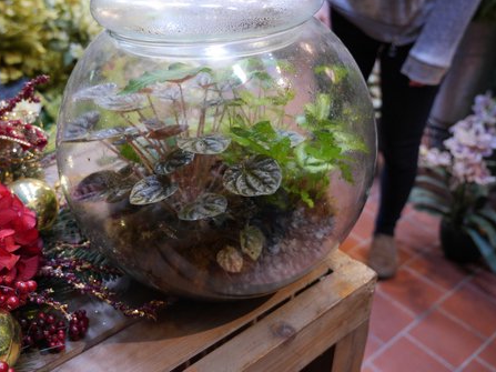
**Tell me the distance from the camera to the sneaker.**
201 cm

